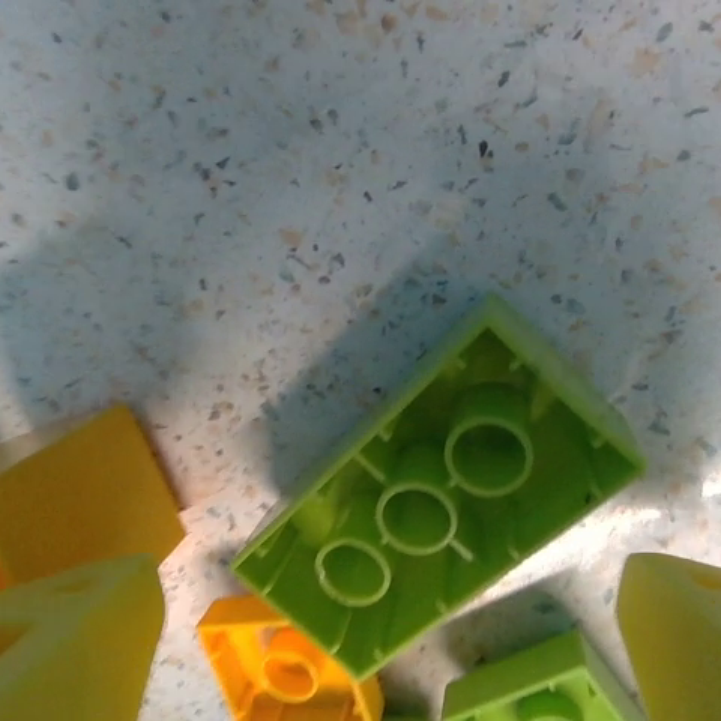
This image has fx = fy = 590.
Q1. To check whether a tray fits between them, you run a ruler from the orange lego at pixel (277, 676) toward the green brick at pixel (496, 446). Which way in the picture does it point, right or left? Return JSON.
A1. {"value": "right"}

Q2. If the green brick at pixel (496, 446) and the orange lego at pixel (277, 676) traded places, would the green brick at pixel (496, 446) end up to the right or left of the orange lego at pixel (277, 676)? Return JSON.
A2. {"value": "left"}

